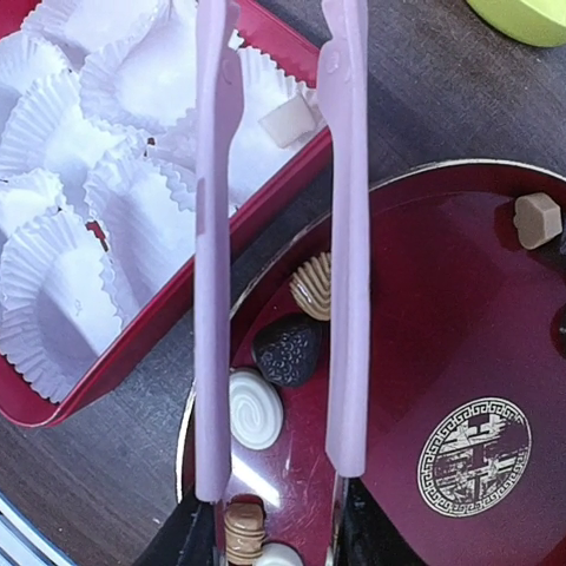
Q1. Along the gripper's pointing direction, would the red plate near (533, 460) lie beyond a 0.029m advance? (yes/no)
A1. yes

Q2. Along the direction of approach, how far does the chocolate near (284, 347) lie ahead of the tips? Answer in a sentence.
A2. The fingertips would come level with the chocolate near (284, 347) after a forward move of 0.077m.

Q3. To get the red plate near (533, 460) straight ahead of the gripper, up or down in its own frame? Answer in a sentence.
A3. To aim directly at the red plate near (533, 460), the end effector must shift, in its own frame, down.

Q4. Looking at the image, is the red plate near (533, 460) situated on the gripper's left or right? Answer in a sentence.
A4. Aligning the TCP with the red plate near (533, 460) requires a shift to the right.

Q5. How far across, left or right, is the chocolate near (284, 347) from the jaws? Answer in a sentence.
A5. In the left-right direction, the chocolate near (284, 347) is displaced from the claw by 0.004m right.

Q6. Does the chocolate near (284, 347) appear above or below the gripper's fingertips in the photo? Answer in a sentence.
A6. In the photo, the chocolate near (284, 347) is above the gripper's fingertips.

